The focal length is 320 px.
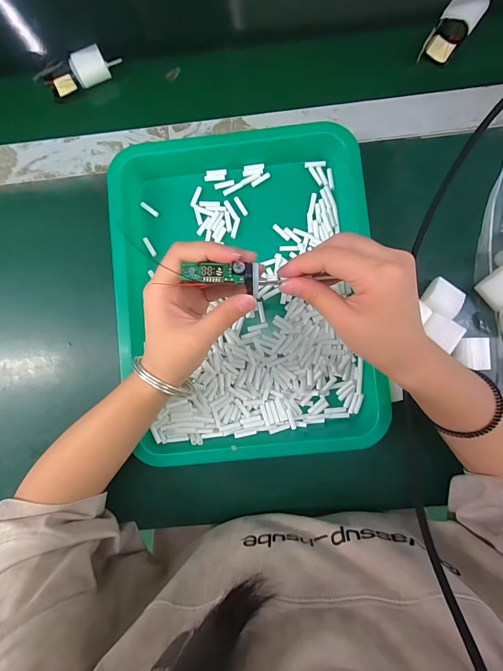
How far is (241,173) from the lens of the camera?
35.2 cm

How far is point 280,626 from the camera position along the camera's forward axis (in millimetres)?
204

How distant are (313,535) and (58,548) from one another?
8.16 inches

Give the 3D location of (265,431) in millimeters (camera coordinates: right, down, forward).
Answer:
(14, 99, 326)

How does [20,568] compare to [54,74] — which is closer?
[20,568]

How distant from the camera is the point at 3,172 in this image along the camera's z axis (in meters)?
0.37

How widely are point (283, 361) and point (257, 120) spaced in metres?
0.28

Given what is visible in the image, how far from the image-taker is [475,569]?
23.5 centimetres

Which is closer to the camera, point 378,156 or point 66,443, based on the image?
point 66,443

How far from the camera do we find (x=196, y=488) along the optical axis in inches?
13.25

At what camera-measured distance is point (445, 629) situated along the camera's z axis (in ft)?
0.64

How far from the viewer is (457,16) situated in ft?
1.17

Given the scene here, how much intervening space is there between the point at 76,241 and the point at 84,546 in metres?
0.30

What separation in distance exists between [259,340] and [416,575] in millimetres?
226

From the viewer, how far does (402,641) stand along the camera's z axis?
0.628 feet

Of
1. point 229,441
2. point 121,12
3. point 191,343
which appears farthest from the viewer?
point 121,12

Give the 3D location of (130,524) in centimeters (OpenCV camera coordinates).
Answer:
(-12.5, 19.5, 32.6)

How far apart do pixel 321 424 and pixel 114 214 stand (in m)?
0.31

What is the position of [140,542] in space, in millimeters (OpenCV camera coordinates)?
(-116, 216, 332)

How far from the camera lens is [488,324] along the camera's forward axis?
0.34 meters

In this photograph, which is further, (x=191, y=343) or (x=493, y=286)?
(x=493, y=286)

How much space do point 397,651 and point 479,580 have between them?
3.53 inches

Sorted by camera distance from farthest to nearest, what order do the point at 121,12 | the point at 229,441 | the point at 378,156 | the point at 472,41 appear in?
the point at 121,12, the point at 472,41, the point at 378,156, the point at 229,441
